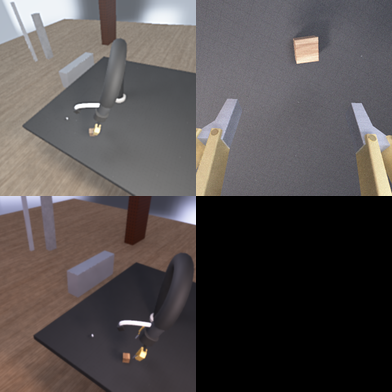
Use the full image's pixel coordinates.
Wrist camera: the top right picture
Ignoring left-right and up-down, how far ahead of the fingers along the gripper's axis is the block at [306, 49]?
Approximately 3.6 in

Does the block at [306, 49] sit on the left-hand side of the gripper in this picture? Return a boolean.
False

